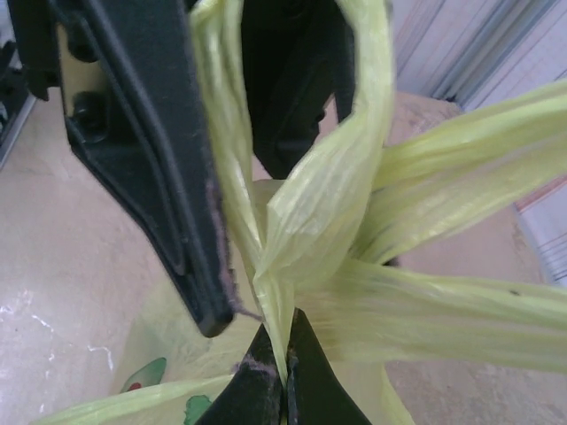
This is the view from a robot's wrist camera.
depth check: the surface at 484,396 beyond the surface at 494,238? No
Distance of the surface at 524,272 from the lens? Around 49.4cm
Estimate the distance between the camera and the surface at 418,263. Around 44.9cm
